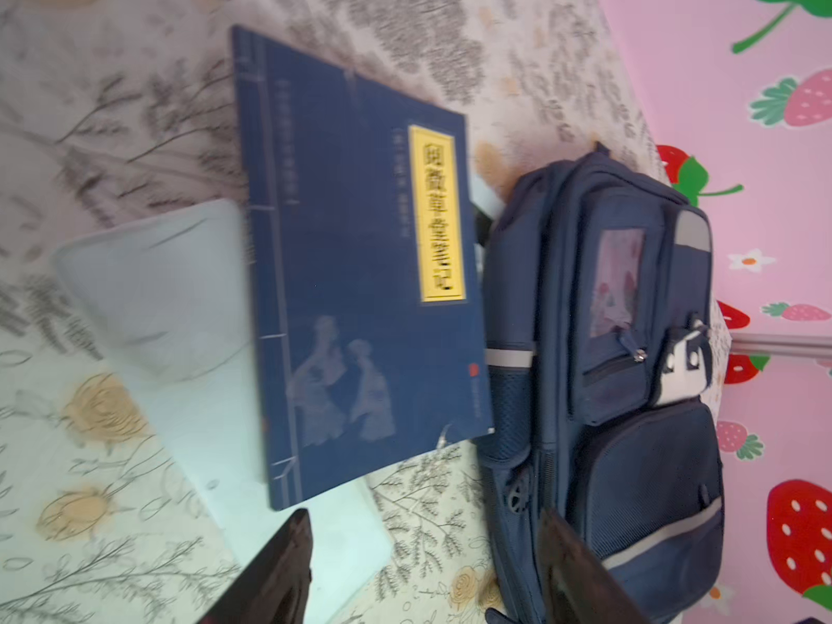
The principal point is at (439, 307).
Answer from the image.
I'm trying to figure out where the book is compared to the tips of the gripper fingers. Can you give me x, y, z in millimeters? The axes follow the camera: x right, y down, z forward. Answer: (-30, -73, 82)
